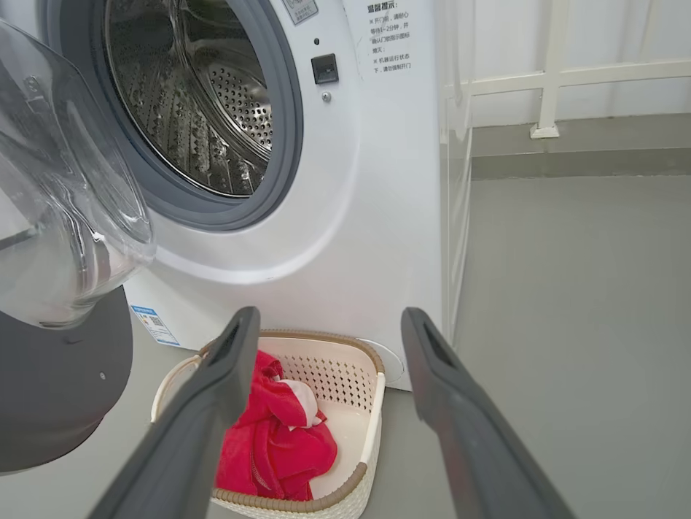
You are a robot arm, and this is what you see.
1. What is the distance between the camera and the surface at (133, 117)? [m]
Close to 0.496 m.
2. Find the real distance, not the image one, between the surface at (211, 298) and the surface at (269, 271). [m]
I get 0.135 m.
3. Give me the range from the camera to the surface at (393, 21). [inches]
The depth is 10.3 in.
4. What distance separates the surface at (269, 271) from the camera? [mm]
486 mm from the camera.
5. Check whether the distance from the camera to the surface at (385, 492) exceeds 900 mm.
No.
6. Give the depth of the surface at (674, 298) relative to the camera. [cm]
Looks like 61.9 cm.
